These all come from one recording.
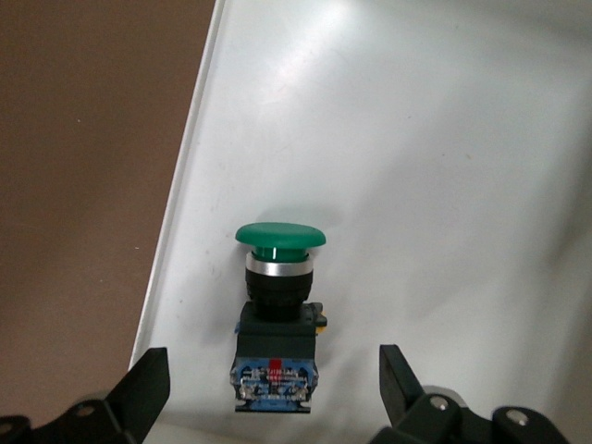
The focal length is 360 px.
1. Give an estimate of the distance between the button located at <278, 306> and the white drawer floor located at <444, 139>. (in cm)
11.4 centimeters
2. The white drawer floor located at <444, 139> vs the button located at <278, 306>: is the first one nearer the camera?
no
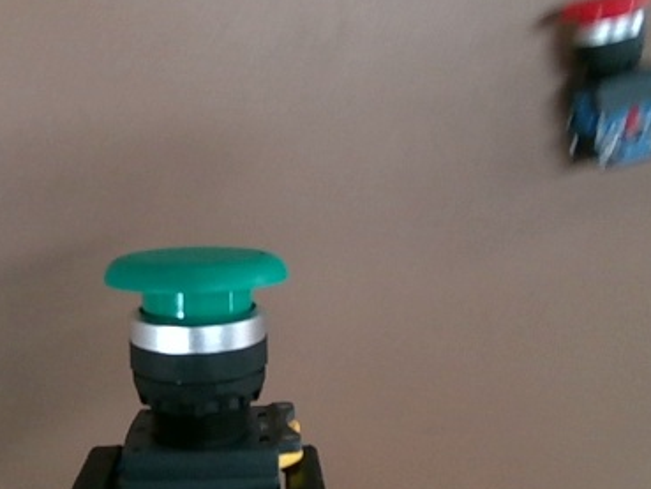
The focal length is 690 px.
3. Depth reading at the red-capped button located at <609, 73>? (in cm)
33.0 centimeters
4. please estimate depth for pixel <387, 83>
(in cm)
33.2 centimeters
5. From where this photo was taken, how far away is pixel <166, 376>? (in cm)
13.8 centimeters
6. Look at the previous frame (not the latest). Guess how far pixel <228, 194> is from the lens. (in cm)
17.4 centimeters
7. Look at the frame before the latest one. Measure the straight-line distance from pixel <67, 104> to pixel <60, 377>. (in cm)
19.6 centimeters
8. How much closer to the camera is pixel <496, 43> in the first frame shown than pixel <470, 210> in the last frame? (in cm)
18.3 centimeters
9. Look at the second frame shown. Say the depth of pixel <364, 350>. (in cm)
36.4 centimeters
